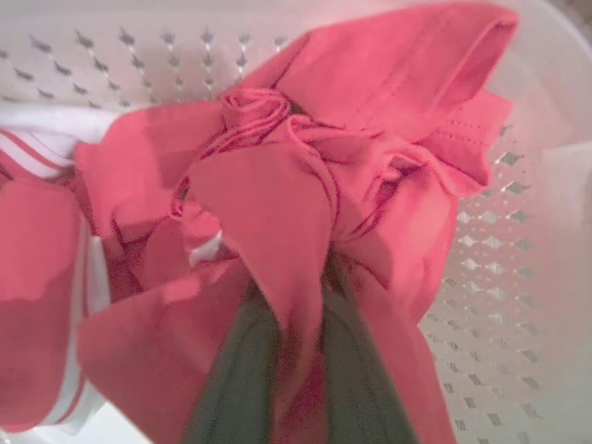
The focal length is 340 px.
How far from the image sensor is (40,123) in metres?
0.136

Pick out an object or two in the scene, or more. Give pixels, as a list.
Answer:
- clothes [275, 195]

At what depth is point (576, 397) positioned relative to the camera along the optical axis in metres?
0.131

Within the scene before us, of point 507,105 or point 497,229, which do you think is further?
point 497,229

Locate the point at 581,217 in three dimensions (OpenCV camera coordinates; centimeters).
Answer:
(10.7, -0.2, 12.3)

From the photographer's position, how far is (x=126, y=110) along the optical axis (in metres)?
0.143

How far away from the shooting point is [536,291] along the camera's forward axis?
0.143m

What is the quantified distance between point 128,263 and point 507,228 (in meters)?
0.178

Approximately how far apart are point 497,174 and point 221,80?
0.124 m

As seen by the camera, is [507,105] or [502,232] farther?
[502,232]

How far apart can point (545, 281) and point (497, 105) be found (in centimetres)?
7.6

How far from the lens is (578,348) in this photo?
13.0 centimetres

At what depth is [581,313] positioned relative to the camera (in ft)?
0.419

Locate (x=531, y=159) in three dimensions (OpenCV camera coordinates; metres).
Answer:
(0.095, -0.025, 0.133)

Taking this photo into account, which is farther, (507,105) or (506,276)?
(506,276)

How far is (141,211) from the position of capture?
0.161 m

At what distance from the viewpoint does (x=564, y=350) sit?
0.135 m

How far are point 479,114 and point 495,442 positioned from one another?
15.3cm
